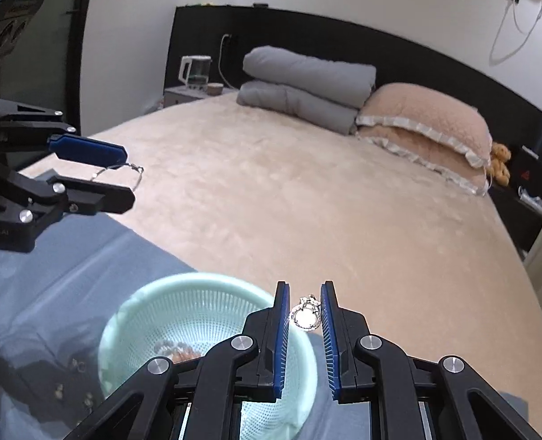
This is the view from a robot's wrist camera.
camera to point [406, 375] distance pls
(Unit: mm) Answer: 57
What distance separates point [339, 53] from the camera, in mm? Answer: 1346
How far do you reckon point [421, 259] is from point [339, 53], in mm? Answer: 1351
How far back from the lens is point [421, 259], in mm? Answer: 507
